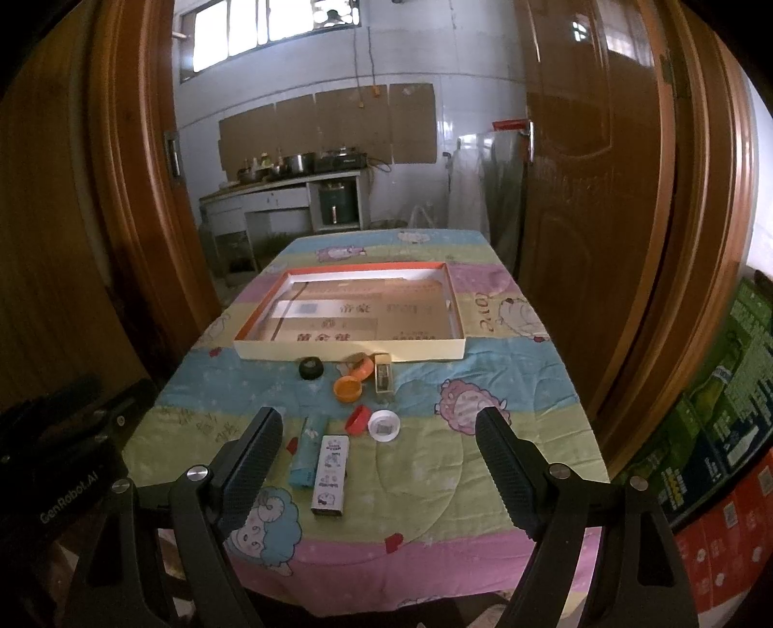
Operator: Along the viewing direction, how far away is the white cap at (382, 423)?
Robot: 10.9 inches
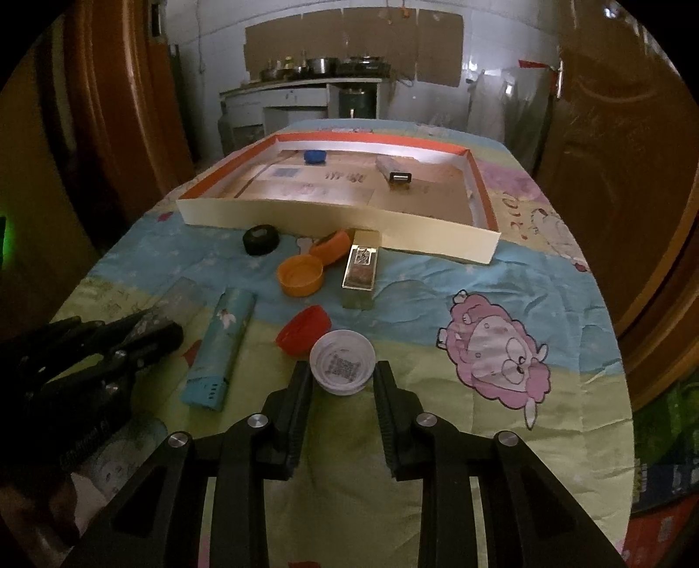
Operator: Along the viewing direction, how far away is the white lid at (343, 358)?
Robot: 4.7 inches
